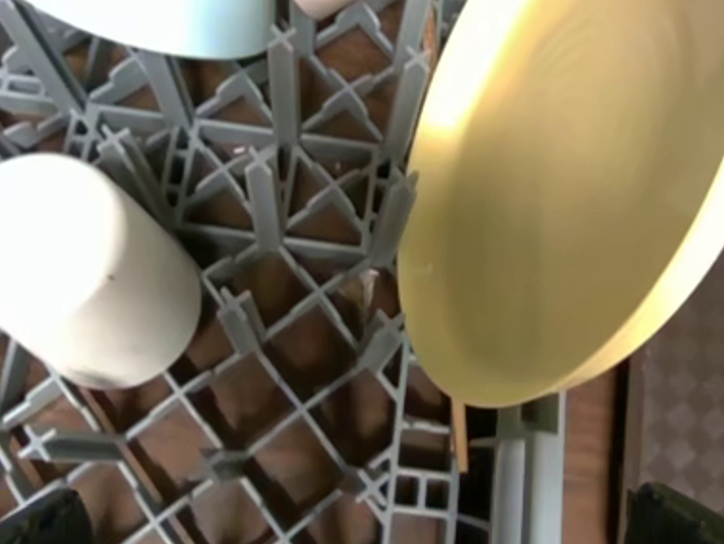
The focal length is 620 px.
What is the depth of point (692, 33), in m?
0.17
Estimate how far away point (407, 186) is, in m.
0.22
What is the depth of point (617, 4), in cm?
20.3
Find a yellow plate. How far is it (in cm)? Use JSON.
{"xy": [602, 113], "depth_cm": 20.5}
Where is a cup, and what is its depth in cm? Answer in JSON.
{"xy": [69, 269], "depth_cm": 19.2}
